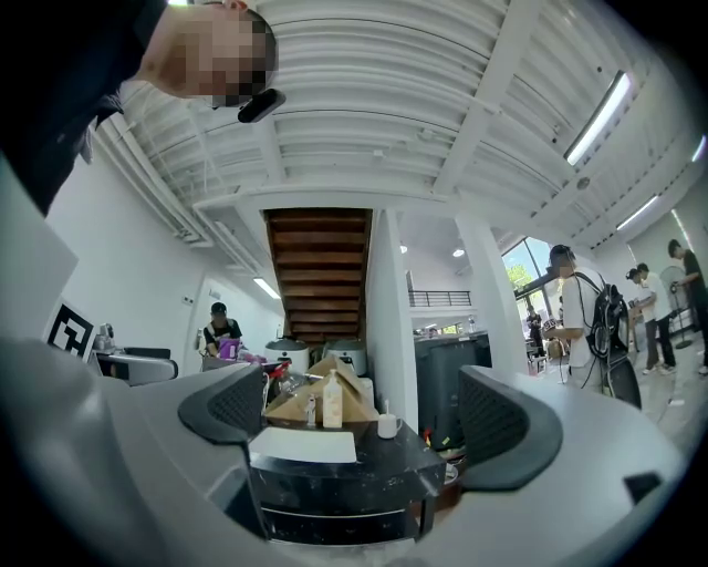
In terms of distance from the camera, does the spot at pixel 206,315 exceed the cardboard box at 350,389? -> yep
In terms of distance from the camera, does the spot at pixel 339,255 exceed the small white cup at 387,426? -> yep
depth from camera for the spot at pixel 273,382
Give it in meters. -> 1.004 m
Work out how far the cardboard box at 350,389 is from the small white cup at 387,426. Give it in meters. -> 0.308 m
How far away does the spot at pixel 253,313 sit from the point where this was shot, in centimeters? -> 356.4 cm
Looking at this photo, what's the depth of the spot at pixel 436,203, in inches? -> 62.2 in
